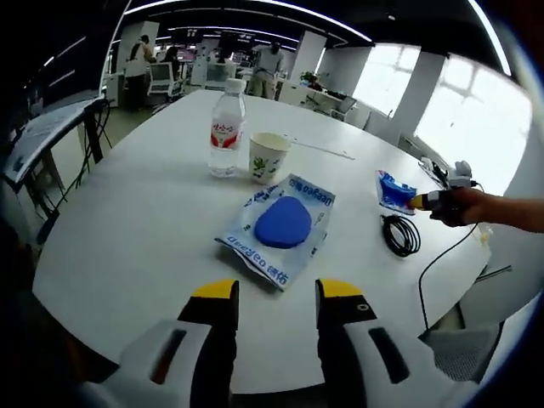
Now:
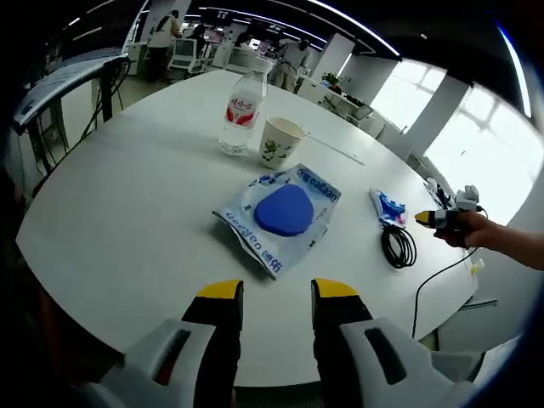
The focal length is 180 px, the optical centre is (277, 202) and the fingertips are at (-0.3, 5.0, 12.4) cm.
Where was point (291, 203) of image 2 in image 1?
[288, 215]
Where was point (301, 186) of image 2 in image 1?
[295, 196]
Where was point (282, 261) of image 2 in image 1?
[287, 272]
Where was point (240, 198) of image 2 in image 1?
[238, 220]
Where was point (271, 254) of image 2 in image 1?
[276, 268]
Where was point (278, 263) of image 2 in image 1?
[284, 276]
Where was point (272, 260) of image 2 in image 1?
[278, 274]
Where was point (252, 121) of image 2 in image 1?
[237, 142]
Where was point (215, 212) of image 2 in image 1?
[217, 239]
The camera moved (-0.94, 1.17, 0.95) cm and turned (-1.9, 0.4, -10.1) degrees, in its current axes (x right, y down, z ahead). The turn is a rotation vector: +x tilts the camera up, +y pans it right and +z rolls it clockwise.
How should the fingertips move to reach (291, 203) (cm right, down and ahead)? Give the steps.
Match in image 1: (288, 215)
Lens distortion: small
Corrected for the turn = (288, 215) rotated by (1.9, -0.4, 10.1) degrees = (285, 211)
Parallax in y = 211 - 203 = 8 px, too small to triangulate
Estimated depth ≈ 27.1 cm
Right of the camera = (x - centre x) · depth / focal length = (291 - 277) · 27.1 / 180 = 2.1 cm
Down from the camera = (y - centre y) · depth / focal length = (203 - 202) · 27.1 / 180 = 0.2 cm
Offset = (right, down, depth) - fingertips = (2.1, 0.2, 27.1) - (-0.3, 5.0, 12.4) = (2.4, -4.8, 14.7) cm
Between the fingers? no
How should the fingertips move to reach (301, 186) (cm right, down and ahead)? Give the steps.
Match in image 1: (295, 196)
Lens distortion: small
Corrected for the turn = (295, 196) rotated by (1.9, -0.4, 10.1) degrees = (295, 193)
Parallax in y = 193 - 186 = 7 px, too small to triangulate
Estimated depth ≈ 31.5 cm
Right of the camera = (x - centre x) · depth / focal length = (301 - 277) · 31.5 / 180 = 4.2 cm
Down from the camera = (y - centre y) · depth / focal length = (186 - 202) · 31.5 / 180 = -2.8 cm
Offset = (right, down, depth) - fingertips = (4.2, -2.8, 31.5) - (-0.3, 5.0, 12.4) = (4.5, -7.8, 19.1) cm
Between the fingers? no
